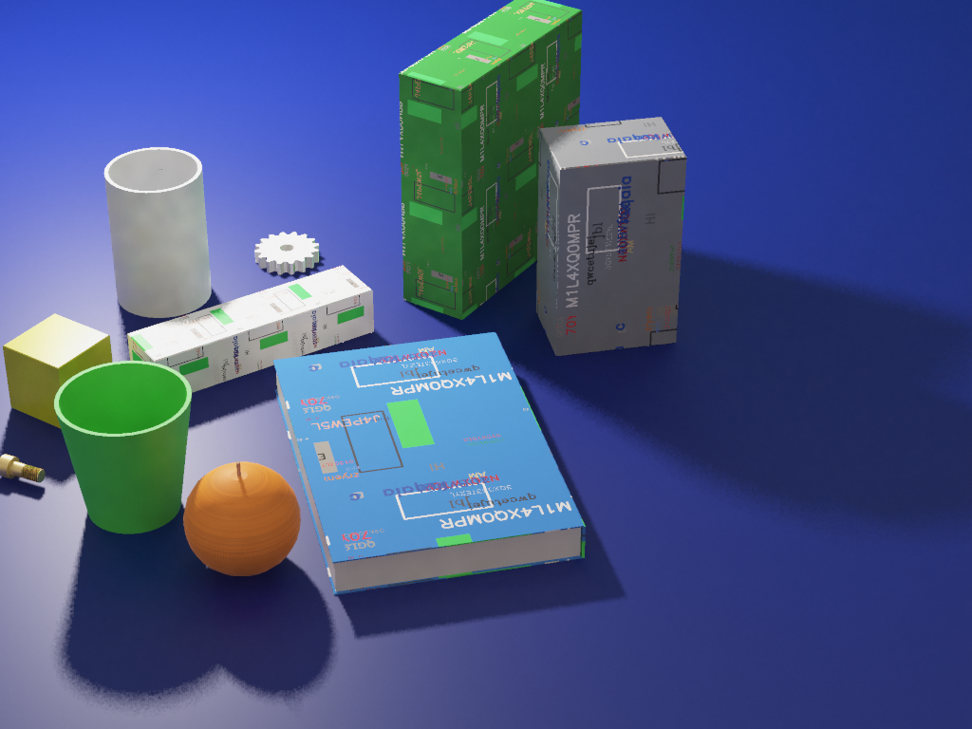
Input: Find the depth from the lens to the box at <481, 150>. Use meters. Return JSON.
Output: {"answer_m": 1.64}
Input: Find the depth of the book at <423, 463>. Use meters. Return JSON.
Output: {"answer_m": 1.49}
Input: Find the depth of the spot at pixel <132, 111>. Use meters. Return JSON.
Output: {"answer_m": 1.99}
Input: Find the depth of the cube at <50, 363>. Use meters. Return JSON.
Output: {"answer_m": 1.54}
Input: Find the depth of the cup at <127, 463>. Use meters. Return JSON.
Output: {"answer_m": 1.42}
